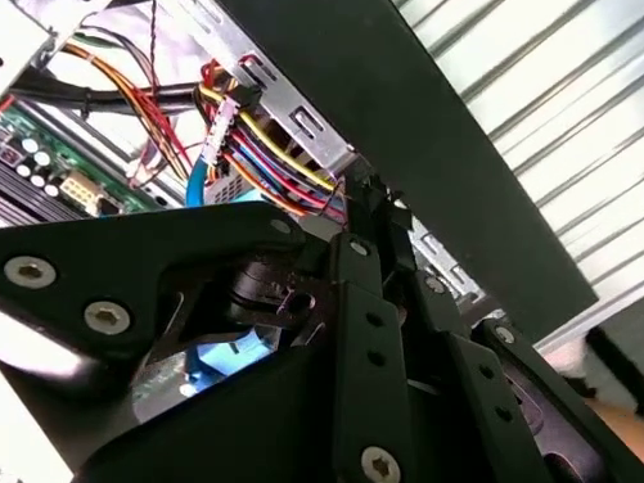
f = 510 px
Depth of the spot at 387,150 from the viewer? Answer: about 16.9cm
Need depth of the spot at 423,10 from the camera. Answer: about 31.1cm
How much farther off is the spot at 48,37 than the spot at 339,342? Answer: about 6.3cm
The spot at 198,407 is how far from the camera? Answer: about 6.9cm
